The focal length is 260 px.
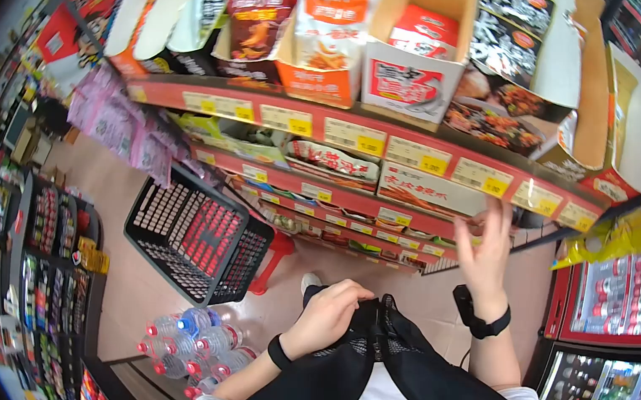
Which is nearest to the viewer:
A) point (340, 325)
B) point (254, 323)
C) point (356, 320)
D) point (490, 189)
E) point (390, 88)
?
point (390, 88)

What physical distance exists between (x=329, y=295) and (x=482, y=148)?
0.254m

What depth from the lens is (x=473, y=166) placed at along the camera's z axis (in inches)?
8.34

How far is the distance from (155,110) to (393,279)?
1.287 metres

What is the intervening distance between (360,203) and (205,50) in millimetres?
362

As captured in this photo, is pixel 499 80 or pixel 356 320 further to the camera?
pixel 356 320

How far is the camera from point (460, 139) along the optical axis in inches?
8.02

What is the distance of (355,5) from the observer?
6.67 inches

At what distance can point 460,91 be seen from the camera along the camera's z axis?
16.1 cm

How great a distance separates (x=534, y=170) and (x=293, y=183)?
41.2 cm

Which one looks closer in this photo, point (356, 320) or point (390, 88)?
point (390, 88)

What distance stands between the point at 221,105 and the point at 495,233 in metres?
0.355

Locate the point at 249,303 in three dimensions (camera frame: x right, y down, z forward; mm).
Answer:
(-399, 568, 1314)

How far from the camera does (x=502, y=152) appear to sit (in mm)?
193

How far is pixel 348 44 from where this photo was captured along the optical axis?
19.9cm

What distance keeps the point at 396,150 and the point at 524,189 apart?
14.1cm

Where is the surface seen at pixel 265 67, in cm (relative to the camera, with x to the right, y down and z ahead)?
(-5.4, -12.1, 21.3)

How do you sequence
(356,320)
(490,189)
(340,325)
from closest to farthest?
1. (490,189)
2. (340,325)
3. (356,320)

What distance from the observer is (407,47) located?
0.708ft

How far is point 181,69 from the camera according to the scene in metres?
0.255

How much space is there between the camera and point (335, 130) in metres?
0.250

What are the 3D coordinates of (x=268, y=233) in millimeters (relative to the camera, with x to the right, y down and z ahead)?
(-190, 123, 931)
